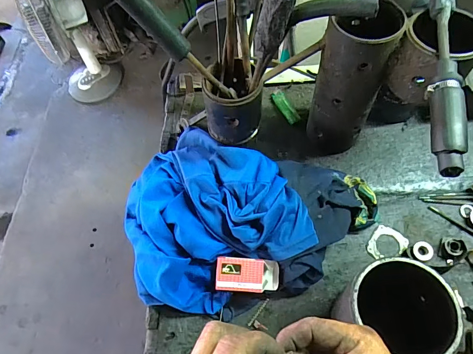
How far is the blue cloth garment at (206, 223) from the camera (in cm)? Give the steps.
Endpoints: (138, 296), (293, 188)
True size ≈ 27.7 cm
Apparent size = sqrt((293 - 138)^2 + (296 - 188)^2) = 189 px
Focal length ≈ 340 px
Depth = focal length * true size / apparent size = 340 * 27.7 / 189 = 49.8 cm
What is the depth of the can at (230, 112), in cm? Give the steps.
Endpoints: (202, 78), (252, 137)
True size ≈ 11.0 cm
Apparent size = sqrt((252 - 202)^2 + (137 - 78)^2) = 77 px
Depth = focal length * true size / apparent size = 340 * 11.0 / 77 = 48.6 cm
